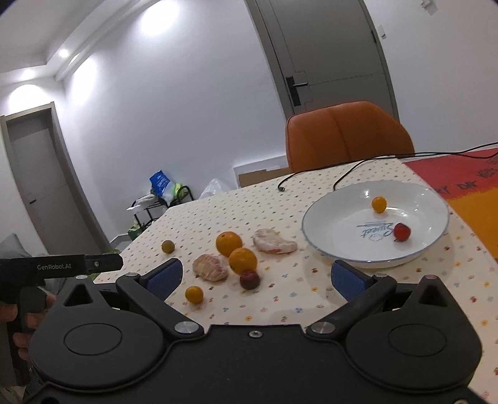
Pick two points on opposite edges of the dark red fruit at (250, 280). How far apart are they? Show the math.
Real size ≈ 2.5 cm
Edges: (239, 280), (260, 280)
Size in the image = 260 - 239 = 21 px
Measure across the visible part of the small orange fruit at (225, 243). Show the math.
Real size ≈ 3.9 cm
Edges: (217, 250), (237, 235)
Size in the image = √((237 - 217)² + (250 - 235)²) = 25 px
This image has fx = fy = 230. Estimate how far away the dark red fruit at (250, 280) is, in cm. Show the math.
Depth = focal length × real size / size in the image = 230 × 2.5 / 21 = 27.4 cm
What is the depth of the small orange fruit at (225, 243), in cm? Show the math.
Depth = focal length × real size / size in the image = 230 × 3.9 / 25 = 35.9 cm
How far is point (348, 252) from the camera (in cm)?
27.7
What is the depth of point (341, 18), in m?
1.219
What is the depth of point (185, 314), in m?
0.263
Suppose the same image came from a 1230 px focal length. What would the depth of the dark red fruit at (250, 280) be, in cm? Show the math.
Depth = focal length × real size / size in the image = 1230 × 2.5 / 21 = 146.4 cm
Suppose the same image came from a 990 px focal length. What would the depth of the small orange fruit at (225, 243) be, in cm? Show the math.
Depth = focal length × real size / size in the image = 990 × 3.9 / 25 = 154.4 cm
